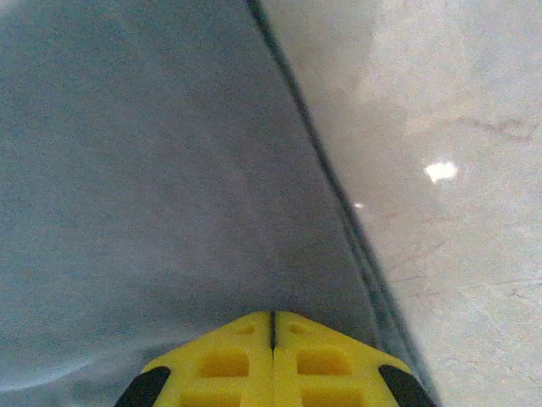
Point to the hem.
[333, 186]
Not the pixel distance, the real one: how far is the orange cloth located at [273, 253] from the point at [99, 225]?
no orange cloth in this image
